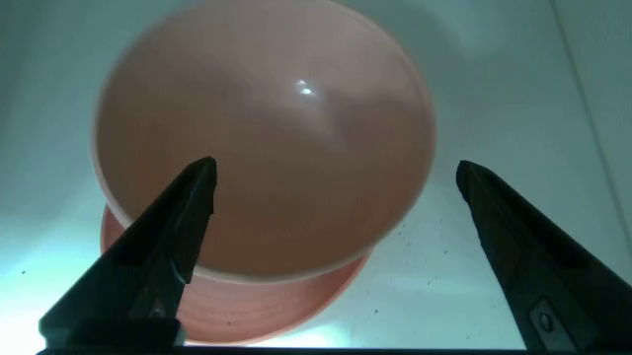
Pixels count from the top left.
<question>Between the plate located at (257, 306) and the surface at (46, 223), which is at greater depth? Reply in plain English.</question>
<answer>The surface at (46, 223) is the farther one.</answer>
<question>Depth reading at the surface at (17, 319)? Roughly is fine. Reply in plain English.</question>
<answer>Close to 20 cm.</answer>
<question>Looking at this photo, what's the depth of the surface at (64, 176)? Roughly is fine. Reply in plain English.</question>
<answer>Roughly 26 cm from the viewpoint.</answer>
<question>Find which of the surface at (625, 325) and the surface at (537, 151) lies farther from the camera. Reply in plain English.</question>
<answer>It's the surface at (537, 151).</answer>
